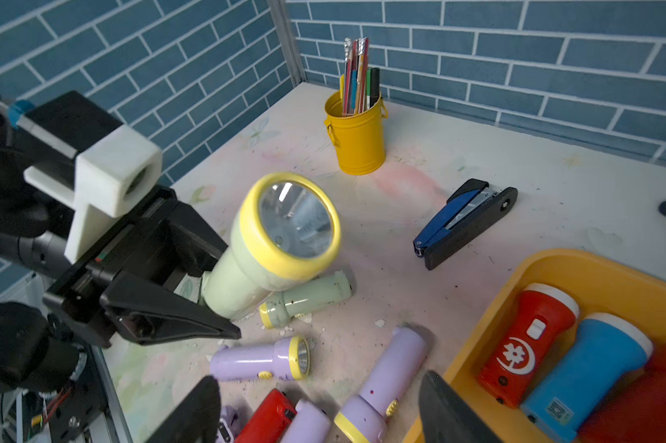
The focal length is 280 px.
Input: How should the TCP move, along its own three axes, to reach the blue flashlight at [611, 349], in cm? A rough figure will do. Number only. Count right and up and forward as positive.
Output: [27, -12, 12]
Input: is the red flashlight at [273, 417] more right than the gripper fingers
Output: No
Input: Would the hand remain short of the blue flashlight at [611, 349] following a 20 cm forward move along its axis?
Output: No
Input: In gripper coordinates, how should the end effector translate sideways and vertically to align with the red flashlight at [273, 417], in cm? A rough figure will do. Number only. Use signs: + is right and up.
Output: [-4, -22]
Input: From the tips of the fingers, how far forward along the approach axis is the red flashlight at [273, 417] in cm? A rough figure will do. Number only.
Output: 12
